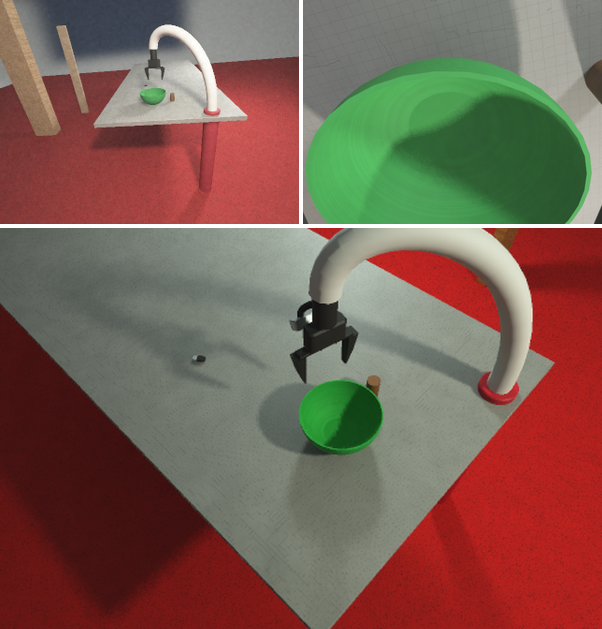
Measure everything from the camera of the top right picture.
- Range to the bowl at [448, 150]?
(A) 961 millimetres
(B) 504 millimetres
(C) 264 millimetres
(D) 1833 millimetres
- (C) 264 millimetres
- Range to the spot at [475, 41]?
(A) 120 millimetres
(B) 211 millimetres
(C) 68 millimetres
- (B) 211 millimetres
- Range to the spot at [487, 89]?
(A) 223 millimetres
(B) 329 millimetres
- (A) 223 millimetres
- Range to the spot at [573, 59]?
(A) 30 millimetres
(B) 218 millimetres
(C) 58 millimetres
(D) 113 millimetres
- (B) 218 millimetres
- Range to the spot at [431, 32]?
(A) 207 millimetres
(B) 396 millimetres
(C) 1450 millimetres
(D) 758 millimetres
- (A) 207 millimetres
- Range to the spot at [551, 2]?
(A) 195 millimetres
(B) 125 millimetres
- (A) 195 millimetres
